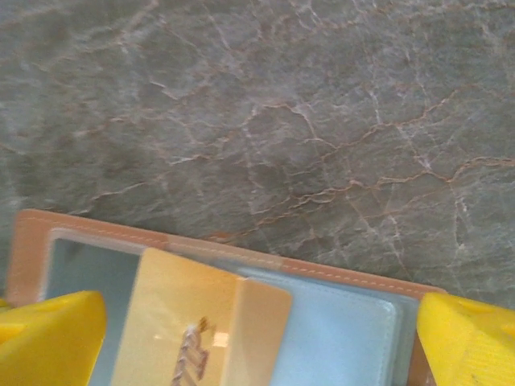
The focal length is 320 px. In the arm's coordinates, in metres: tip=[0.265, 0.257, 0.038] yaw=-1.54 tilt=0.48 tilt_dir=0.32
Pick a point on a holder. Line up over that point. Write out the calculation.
Holder: at (354, 277)
Going straight down, the gripper lands at: (265, 299)
Gap right in the image ≈ 0.030 m
Gap up in the image ≈ 0.004 m
Image right, in the arm's axes = (cos(yaw), sin(yaw)) = (cos(-1.54), sin(-1.54)) = (0.031, -1.000)
Image up, in the arm's axes = (-sin(yaw), cos(yaw)) = (1.000, 0.031)
Move = gap right × image right + gap up × image up = 0.030 × (0.031, -1.000) + 0.004 × (1.000, 0.031) = (0.005, -0.030) m
New position = tip + move = (0.265, 0.257) + (0.005, -0.030) = (0.270, 0.227) m
Length of the move = √(0.005² + (-0.030)²) = 0.030 m
Lined up already (within 0.02 m)? 0.030 ≥ 0.02, so no
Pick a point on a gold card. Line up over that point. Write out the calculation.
Gold card: at (181, 322)
Going straight down, the gripper lands at: (265, 299)
Gap right in the image ≈ -0.029 m
Gap up in the image ≈ -0.010 m
Image right, in the arm's axes = (cos(yaw), sin(yaw)) = (cos(-1.54), sin(-1.54)) = (0.031, -1.000)
Image up, in the arm's axes = (-sin(yaw), cos(yaw)) = (1.000, 0.031)
Move = gap right × image right + gap up × image up = -0.029 × (0.031, -1.000) + (-0.010) × (1.000, 0.031) = (-0.011, 0.029) m
New position = tip + move = (0.265, 0.257) + (-0.011, 0.029) = (0.254, 0.286) m
Length of the move = √((-0.011)² + 0.029²) = 0.031 m
Lined up already (within 0.02 m)? 0.031 ≥ 0.02, so no
